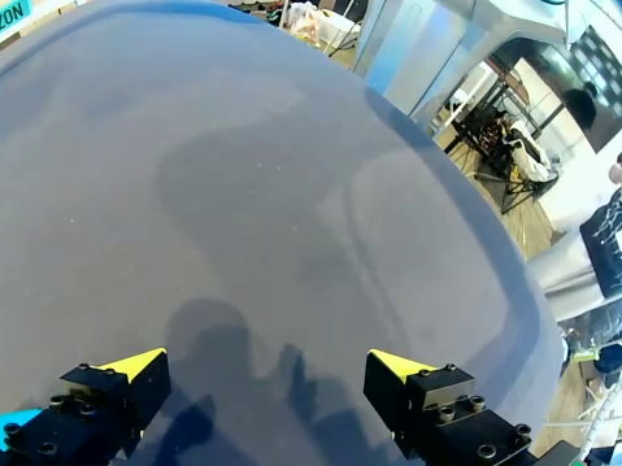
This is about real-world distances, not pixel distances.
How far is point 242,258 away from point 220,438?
16.5cm

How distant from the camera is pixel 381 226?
310 mm

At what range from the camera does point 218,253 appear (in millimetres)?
242

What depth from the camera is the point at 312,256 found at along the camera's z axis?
0.881ft

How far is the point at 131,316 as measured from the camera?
0.193 m

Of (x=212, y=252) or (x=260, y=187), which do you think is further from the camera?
(x=260, y=187)

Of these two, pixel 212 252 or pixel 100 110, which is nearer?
pixel 212 252

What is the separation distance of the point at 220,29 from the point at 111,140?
34.9 cm

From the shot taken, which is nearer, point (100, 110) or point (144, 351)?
point (144, 351)

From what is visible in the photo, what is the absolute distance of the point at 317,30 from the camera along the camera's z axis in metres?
1.834

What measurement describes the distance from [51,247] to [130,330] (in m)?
0.131

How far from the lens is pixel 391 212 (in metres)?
0.325

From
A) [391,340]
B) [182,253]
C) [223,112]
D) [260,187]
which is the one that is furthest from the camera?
[223,112]

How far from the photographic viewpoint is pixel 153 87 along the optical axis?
308 millimetres

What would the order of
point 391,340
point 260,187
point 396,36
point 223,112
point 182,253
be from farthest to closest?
point 396,36 → point 223,112 → point 260,187 → point 391,340 → point 182,253

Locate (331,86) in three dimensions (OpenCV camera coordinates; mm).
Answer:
(41, -240, 405)

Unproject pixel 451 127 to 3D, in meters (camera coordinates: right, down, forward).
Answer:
(1.182, -0.867, 1.944)

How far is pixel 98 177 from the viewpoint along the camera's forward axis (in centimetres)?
23.2

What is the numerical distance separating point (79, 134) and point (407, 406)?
1.359 feet

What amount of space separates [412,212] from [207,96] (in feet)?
1.019

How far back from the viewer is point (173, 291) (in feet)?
0.704

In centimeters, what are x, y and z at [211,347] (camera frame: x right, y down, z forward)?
(-8.2, 9.6, 20.5)

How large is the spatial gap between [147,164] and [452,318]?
1.301 ft
